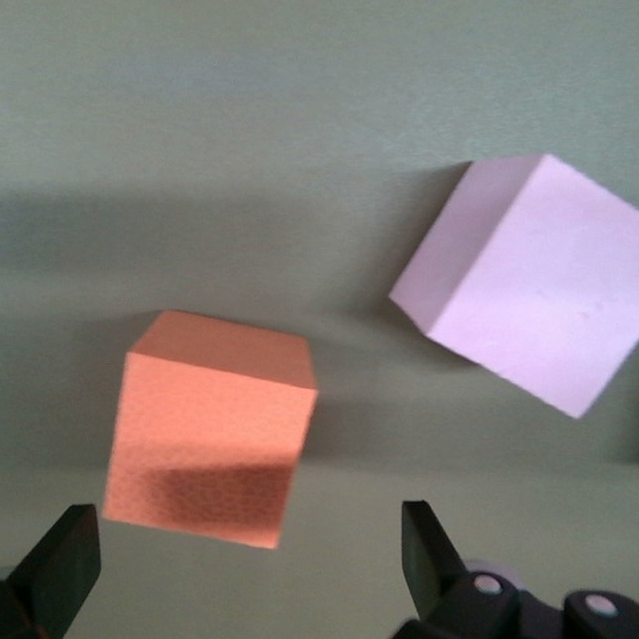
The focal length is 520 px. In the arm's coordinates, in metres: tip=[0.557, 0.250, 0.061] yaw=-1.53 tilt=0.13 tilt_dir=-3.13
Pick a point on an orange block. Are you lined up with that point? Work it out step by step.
Orange block: at (213, 429)
Going straight down, the gripper lands at: (251, 509)
Error right in the image: about -0.011 m
Error up in the image: about 0.027 m
Image right, in the arm's axes = (cos(yaw), sin(yaw)) = (cos(-1.53), sin(-1.53)) = (0.041, -0.999)
Image up, in the arm's axes = (-sin(yaw), cos(yaw)) = (0.999, 0.041)
Move = error right * image right + error up * image up = -0.011 * (0.041, -0.999) + 0.027 * (0.999, 0.041) = (0.027, 0.012) m
Goal = tip + move = (0.557, 0.250) + (0.027, 0.012) = (0.584, 0.262) m
Distance to move = sqrt(0.027^2 + 0.012^2) = 0.030 m
Lined up (within 0.02 m)? 0.030 >= 0.02, so no
